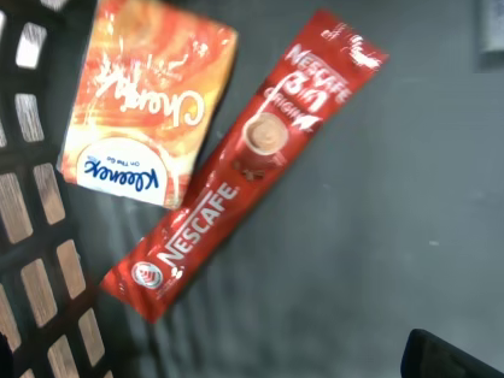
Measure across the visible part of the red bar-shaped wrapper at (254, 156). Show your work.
Real span ≈ 15.6 cm
Opposite edges: (134, 307), (354, 32)
Span in pixels = sqrt((354 - 134)^2 + (307 - 32)^2) = 352 px
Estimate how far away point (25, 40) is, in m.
0.146
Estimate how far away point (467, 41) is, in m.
0.151
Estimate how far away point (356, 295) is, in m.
0.185
